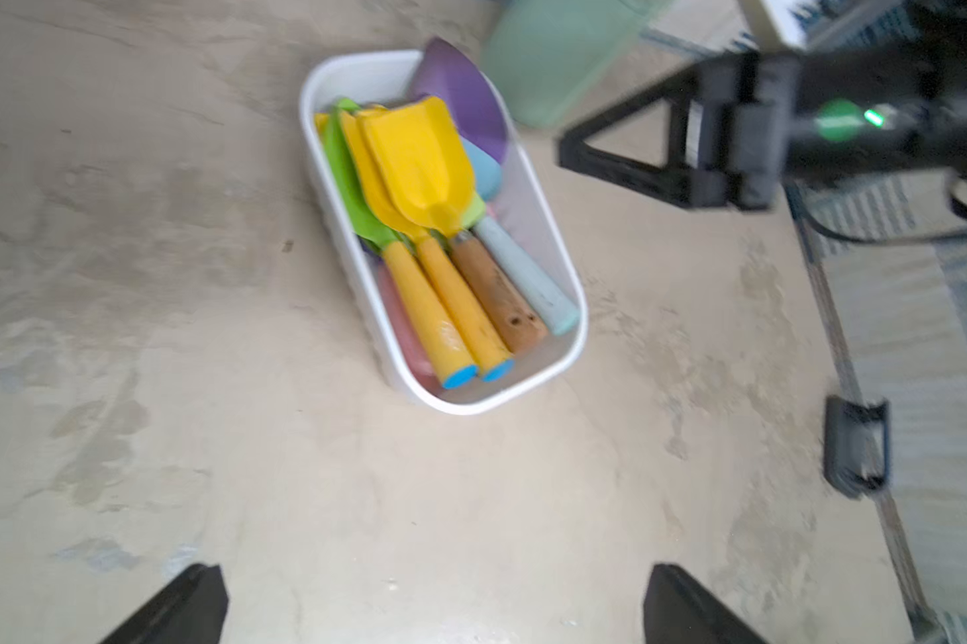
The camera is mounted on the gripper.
wrist image vertical delta from the tool axis to the mint-green cup at (x=565, y=39)	Up: 0.126 m
the mint-green cup at (x=565, y=39) left/right from fingers	Right: 0.107 m
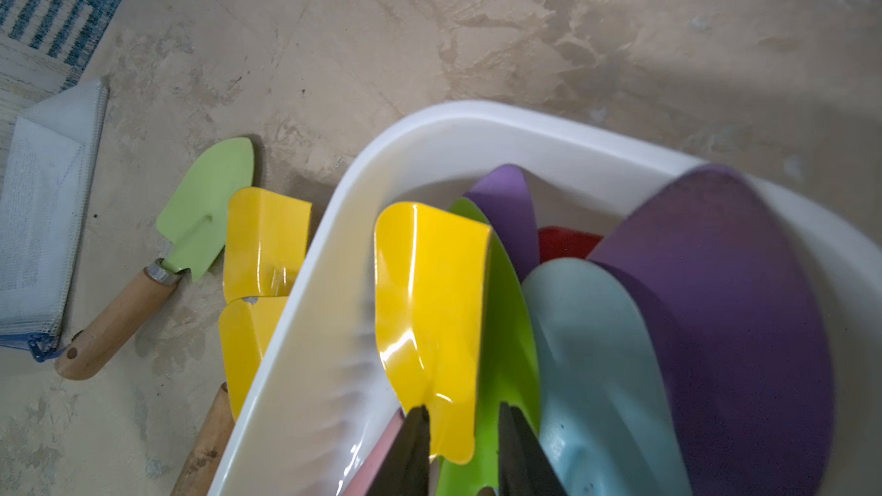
wrist image vertical delta from the tool axis to the yellow square-bladed shovel at (x=429, y=295)	Up: 0.024 m
the white plastic storage box at (x=455, y=125) left/right from fingers	Left: 0.003 m
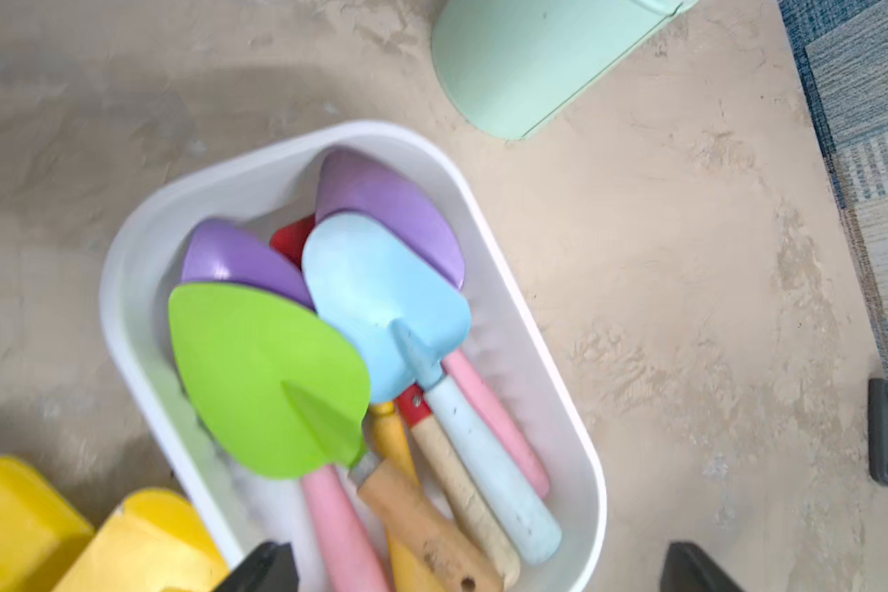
wrist image vertical delta from the tool axis to the purple blade	Up: 0.027 m
the purple blade left/right from fingers	Left: 0.042 m
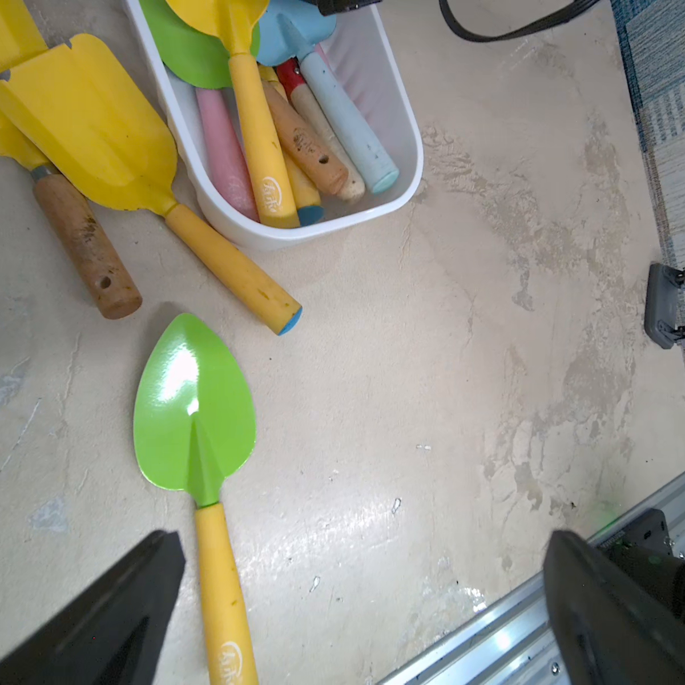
wrist image vertical delta from the tool axis to the yellow handle at (x=232, y=271)	Up: 0.009 m
the yellow handle at (x=232, y=271) left/right from fingers	Left: 0.086 m
